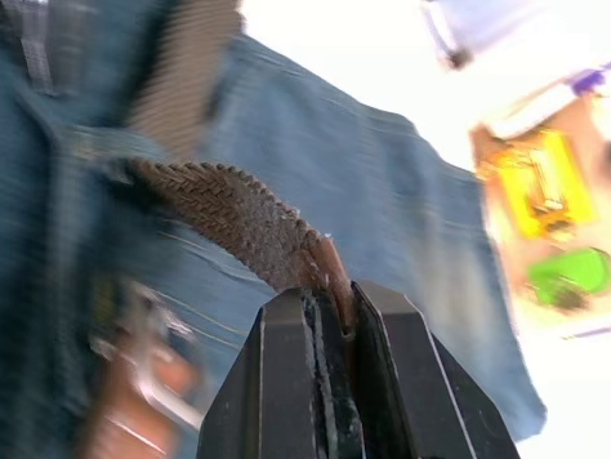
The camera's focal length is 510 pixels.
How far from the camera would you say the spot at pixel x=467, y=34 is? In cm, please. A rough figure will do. 67 cm.
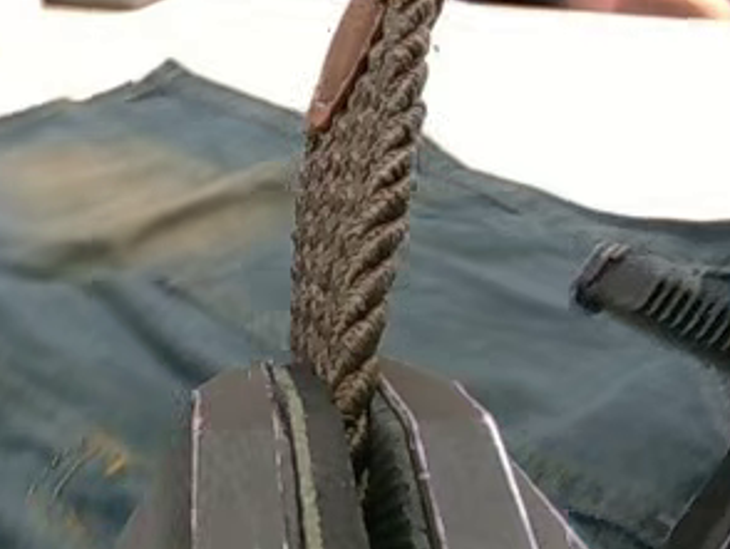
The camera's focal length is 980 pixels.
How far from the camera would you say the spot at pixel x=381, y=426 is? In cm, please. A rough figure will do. 8 cm.
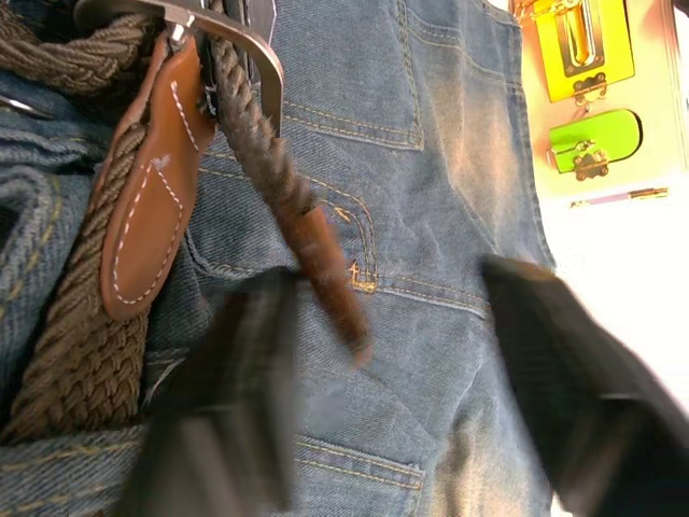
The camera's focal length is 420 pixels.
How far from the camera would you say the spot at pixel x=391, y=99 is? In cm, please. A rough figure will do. 21 cm.
